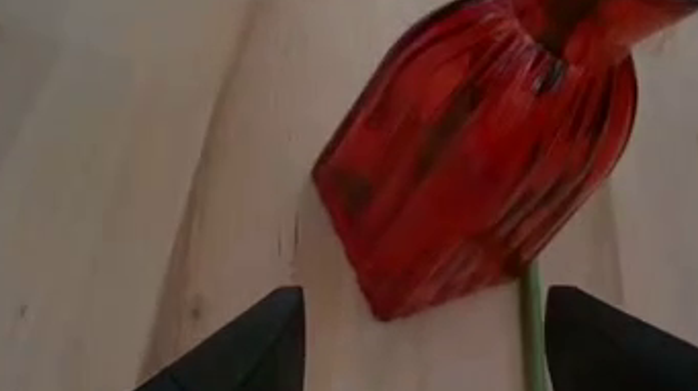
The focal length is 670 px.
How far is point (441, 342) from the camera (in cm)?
18.3
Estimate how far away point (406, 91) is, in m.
0.14
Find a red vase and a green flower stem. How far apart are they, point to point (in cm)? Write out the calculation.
Red vase: pixel (475, 146), depth ≈ 13.7 cm
Green flower stem: pixel (531, 281), depth ≈ 20.0 cm
Gap in the image plane ≈ 4.4 cm
Depth gap = 20.0 - 13.7 = 6.3 cm
Straight-line distance = sqrt(gap in the image plane^2 + depth gap^2) = sqrt(4.4^2 + 6.3^2) = 7.7 cm
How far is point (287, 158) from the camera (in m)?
0.20
